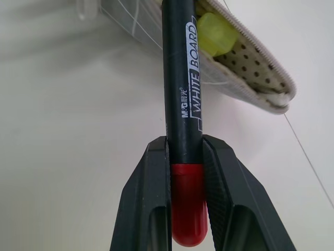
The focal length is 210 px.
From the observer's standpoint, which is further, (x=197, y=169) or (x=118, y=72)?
(x=118, y=72)

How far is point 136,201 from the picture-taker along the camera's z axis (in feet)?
0.202

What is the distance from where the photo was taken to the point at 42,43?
17.5 cm

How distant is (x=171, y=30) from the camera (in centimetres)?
9.7

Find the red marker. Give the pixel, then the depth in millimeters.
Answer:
[182, 94], 92 millimeters

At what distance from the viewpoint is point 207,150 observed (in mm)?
81

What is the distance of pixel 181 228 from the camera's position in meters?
0.084

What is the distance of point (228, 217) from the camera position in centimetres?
6.1

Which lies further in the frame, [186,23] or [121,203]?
[186,23]

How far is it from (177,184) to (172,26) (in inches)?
2.85

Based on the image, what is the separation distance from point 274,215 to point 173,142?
0.045m

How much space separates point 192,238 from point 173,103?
57mm

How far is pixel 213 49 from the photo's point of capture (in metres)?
0.142

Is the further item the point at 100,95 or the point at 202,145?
the point at 100,95

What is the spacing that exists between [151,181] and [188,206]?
28 mm

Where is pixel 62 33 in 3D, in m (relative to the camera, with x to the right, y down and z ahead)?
(-0.092, -0.083, 0.184)

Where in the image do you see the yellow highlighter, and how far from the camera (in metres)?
(216, 31), 0.135 metres

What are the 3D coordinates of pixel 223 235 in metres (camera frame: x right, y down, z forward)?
(0.019, 0.035, 0.064)

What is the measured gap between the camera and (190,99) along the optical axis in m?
0.092
